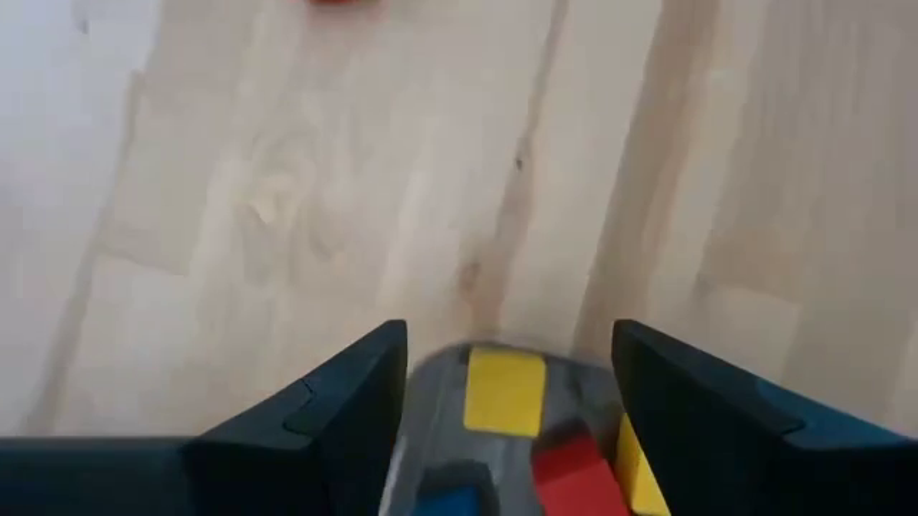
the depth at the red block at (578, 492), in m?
0.179

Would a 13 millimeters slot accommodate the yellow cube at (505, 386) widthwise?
Nope

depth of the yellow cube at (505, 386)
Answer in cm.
18.2

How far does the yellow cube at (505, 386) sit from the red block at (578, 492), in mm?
50

